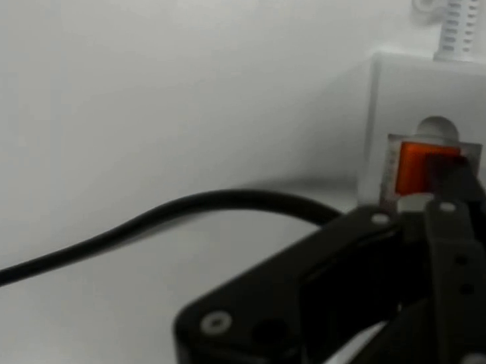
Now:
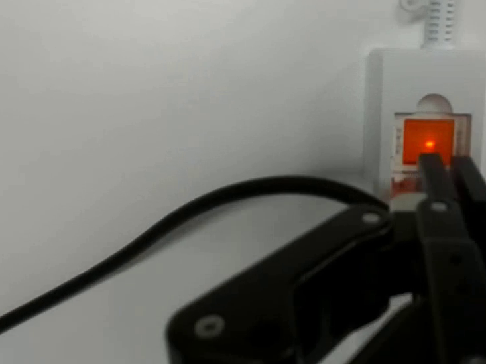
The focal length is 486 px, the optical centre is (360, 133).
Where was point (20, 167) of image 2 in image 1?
out of view
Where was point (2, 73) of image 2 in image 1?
out of view
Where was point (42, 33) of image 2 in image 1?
out of view
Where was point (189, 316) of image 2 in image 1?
on the gripper
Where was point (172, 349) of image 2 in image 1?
on the gripper
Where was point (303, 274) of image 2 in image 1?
on the gripper
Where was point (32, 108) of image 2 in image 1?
out of view
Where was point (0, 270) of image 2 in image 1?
out of view
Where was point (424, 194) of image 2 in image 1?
on the gripper
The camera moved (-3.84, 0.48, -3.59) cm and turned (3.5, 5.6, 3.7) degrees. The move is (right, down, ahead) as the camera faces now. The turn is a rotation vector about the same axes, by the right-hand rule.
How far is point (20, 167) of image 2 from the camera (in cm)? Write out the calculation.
Match in image 1: out of view, so can't triangulate
Depth: about 22.9 cm
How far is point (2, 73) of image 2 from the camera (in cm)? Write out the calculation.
Match in image 1: out of view, so can't triangulate
Depth: about 22.4 cm
